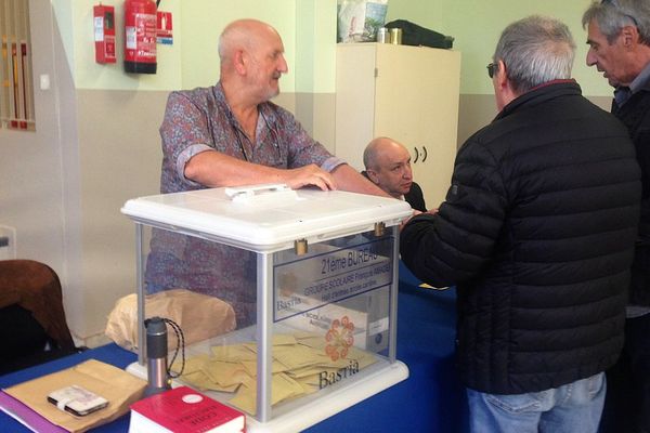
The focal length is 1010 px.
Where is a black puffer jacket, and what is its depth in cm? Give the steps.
Location: (535, 241)
Opposite edges: (514, 393), (561, 81)
Apparent size = sqrt((561 - 514)**2 + (393 - 81)**2) = 316 px
True size ~ 73.2 cm
Depth = focal length * true size / apparent size = 1010 * 73.2 / 316 = 234.0 cm
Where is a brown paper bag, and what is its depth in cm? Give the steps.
Location: (174, 309)
Opposite edges: (108, 319), (234, 313)
Apparent size = sqrt((234 - 108)**2 + (319 - 313)**2) = 126 px
True size ~ 29.0 cm
Depth = focal length * true size / apparent size = 1010 * 29.0 / 126 = 232.5 cm
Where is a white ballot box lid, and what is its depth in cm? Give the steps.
Location: (267, 214)
Opposite edges: (121, 210), (410, 214)
Apparent size = sqrt((410 - 121)**2 + (214 - 210)**2) = 289 px
True size ~ 62.3 cm
Depth = focal length * true size / apparent size = 1010 * 62.3 / 289 = 217.7 cm
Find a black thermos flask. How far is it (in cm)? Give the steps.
Location: (156, 356)
Opposite edges: (156, 316), (156, 393)
Apparent size = 393 - 316 = 77 px
True size ~ 16.1 cm
Depth = focal length * true size / apparent size = 1010 * 16.1 / 77 = 211.2 cm
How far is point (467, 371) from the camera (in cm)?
243.7
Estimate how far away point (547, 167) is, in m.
2.276
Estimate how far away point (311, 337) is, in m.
2.235
